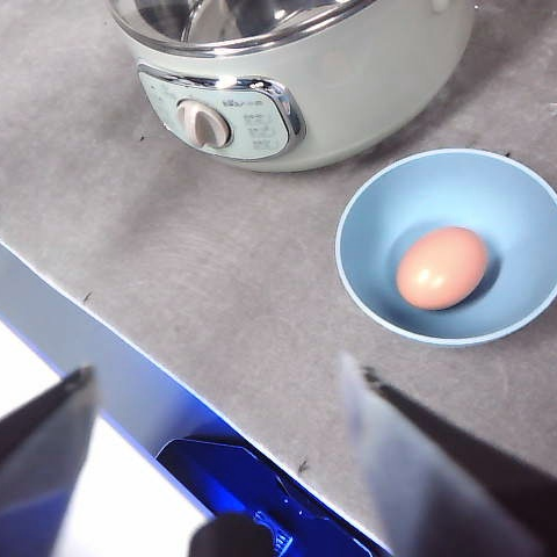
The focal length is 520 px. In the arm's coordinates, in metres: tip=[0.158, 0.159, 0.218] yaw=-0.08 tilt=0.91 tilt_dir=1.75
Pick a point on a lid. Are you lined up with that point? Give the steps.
Lid: at (193, 28)
Where the gripper would land if lowered vertically: (331, 483)
Gap right in the picture ~ -0.064 m
Gap up in the picture ~ 0.312 m
Picture right, in the arm's axes = (cos(yaw), sin(yaw)) = (cos(-0.08), sin(-0.08)) = (0.997, -0.080)
Picture up, in the arm's axes = (-sin(yaw), cos(yaw)) = (0.080, 0.997)
Move = gap right * picture right + gap up * picture up = -0.064 * (0.997, -0.080) + 0.312 * (0.080, 0.997) = (-0.039, 0.316) m
Goal = tip + move = (0.158, 0.159) + (-0.039, 0.316) = (0.119, 0.475) m
Length of the move = sqrt((-0.039)**2 + 0.316**2) = 0.318 m
Lined up (within 0.02 m)? 0.318 >= 0.02, so no
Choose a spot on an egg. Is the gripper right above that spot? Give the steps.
Egg: at (442, 267)
Where the gripper would land if lowered vertically: (331, 483)
Gap right in the picture ~ 0.079 m
Gap up in the picture ~ 0.110 m
Picture right, in the arm's axes = (cos(yaw), sin(yaw)) = (cos(-0.08), sin(-0.08)) = (0.997, -0.080)
Picture up, in the arm's axes = (-sin(yaw), cos(yaw)) = (0.080, 0.997)
Move = gap right * picture right + gap up * picture up = 0.079 * (0.997, -0.080) + 0.110 * (0.080, 0.997) = (0.088, 0.103) m
Goal = tip + move = (0.158, 0.159) + (0.088, 0.103) = (0.246, 0.262) m
Length of the move = sqrt(0.088**2 + 0.103**2) = 0.135 m
Lined up (within 0.02 m)? 0.135 >= 0.02, so no
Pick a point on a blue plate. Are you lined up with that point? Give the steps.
Blue plate: at (484, 192)
Where the gripper would land if lowered vertically: (331, 483)
Gap right in the picture ~ 0.112 m
Gap up in the picture ~ 0.158 m
Picture right, in the arm's axes = (cos(yaw), sin(yaw)) = (cos(-0.08), sin(-0.08)) = (0.997, -0.080)
Picture up, in the arm's axes = (-sin(yaw), cos(yaw)) = (0.080, 0.997)
Move = gap right * picture right + gap up * picture up = 0.112 * (0.997, -0.080) + 0.158 * (0.080, 0.997) = (0.124, 0.149) m
Goal = tip + move = (0.158, 0.159) + (0.124, 0.149) = (0.282, 0.308) m
Length of the move = sqrt(0.124**2 + 0.149**2) = 0.194 m
Lined up (within 0.02 m)? 0.194 >= 0.02, so no
